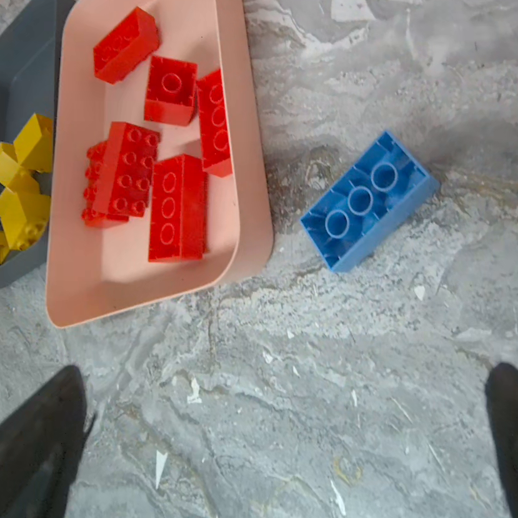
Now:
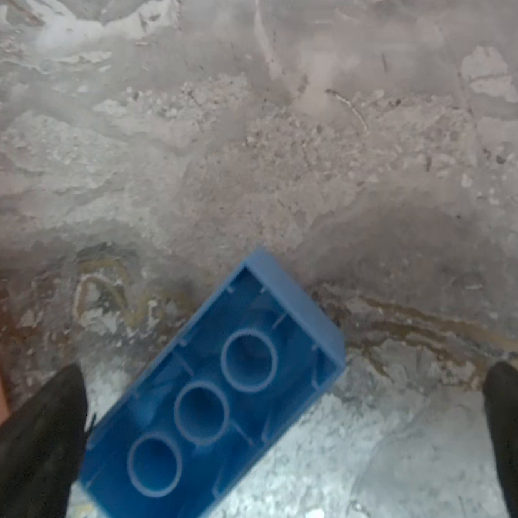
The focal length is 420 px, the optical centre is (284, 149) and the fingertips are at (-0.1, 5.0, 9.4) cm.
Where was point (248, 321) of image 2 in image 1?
[385, 158]
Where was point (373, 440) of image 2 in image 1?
[456, 249]
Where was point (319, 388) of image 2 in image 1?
[416, 186]
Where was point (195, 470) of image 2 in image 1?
[354, 225]
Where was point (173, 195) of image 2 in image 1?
[358, 121]
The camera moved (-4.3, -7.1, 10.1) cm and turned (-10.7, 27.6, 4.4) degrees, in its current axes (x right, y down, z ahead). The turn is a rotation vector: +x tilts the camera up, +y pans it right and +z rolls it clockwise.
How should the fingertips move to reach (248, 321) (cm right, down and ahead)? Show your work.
Match in image 1: (385, 158)
Lens distortion: small
With the camera's turn undone = (385, 158) rotated by (10.7, -27.6, -4.4) degrees = (175, 77)
Parallax in y = 77 - 321 = -244 px
Pixels from centre = 77 - 149 = -72 px
Depth = (focal length * move down - pixels from centre * move ahead) / parallax = (420 * (-7.1) - (-72) * 10.1) / (-244) = (-2982 - (-727.2)) / (-244) = -2254.8 / (-244) = 9.2 cm
Right of the camera: about -0.8 cm
Down from the camera: about 3.6 cm
Offset = (right, down, depth) - fingertips = (-0.8, 3.6, 9.2) - (-0.1, 5.0, 9.4) = (-0.7, -1.4, -0.2) cm
Between the fingers? maybe
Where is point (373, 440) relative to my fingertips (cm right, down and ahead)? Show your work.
Match in image 1: (456, 249)
Lens distortion: small
With the camera's turn undone = (456, 249) rotated by (10.7, -27.6, -4.4) degrees = (247, 159)
Parallax in y = 159 - 440 = -281 px
Pixels from centre = 159 - 149 = 10 px
Depth = (focal length * move down - pixels from centre * move ahead) / parallax = (420 * (-7.1) - 10 * 10.1) / (-281) = (-2982 - 101) / (-281) = -3083 / (-281) = 11.0 cm
Right of the camera: about 2.4 cm
Down from the camera: about 7.2 cm
Offset = (right, down, depth) - fingertips = (2.4, 7.2, 11.0) - (-0.1, 5.0, 9.4) = (2.5, 2.2, 1.6) cm
Between the fingers? no
